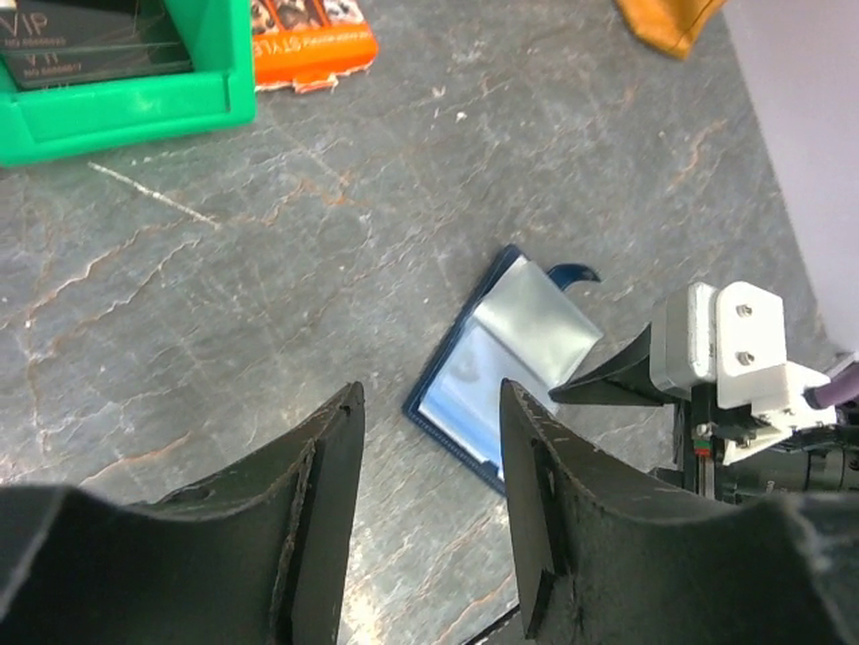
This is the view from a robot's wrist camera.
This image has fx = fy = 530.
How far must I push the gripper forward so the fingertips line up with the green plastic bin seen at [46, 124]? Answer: 13.3 cm.
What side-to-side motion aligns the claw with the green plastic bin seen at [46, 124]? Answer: 16.9 cm to the left.
